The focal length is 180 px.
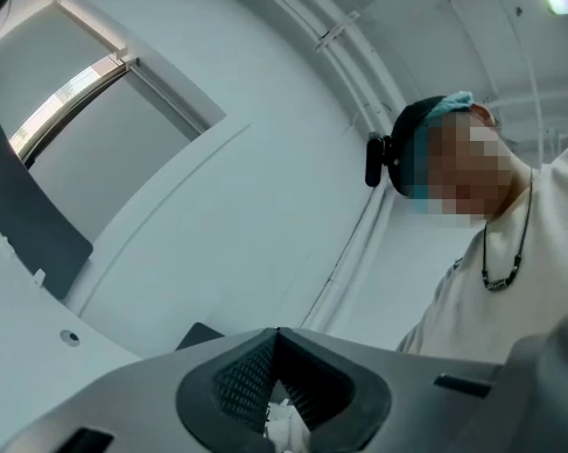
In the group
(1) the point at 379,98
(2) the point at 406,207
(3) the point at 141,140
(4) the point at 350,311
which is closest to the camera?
(3) the point at 141,140

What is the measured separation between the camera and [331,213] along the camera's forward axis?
1.19m

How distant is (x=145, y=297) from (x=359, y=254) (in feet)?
4.57

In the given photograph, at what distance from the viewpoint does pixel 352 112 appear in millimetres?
1425

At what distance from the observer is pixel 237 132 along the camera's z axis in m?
0.79

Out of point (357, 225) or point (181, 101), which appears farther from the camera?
point (357, 225)

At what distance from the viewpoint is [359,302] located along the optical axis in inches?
45.32

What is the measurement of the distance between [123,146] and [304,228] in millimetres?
1061

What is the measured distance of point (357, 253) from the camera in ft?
4.10

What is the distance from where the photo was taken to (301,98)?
1.12 m

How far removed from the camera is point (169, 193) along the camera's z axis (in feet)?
2.03

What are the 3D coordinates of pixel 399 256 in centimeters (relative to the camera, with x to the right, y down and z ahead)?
(89.9, 21.8, 122.0)

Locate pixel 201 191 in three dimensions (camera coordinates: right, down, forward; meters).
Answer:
(-0.350, -0.155, 0.703)

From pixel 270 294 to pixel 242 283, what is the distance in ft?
0.56

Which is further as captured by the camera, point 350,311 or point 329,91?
point 329,91

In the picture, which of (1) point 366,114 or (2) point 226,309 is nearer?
(2) point 226,309

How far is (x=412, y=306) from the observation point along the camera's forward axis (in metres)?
0.91

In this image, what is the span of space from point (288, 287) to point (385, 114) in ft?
5.12

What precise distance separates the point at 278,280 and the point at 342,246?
1.913ft

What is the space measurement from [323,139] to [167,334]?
147.1 cm

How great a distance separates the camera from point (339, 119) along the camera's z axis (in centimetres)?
136.3

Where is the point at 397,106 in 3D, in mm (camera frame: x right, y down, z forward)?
(908, -985, 1160)

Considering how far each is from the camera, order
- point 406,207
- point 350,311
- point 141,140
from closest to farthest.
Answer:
1. point 141,140
2. point 350,311
3. point 406,207
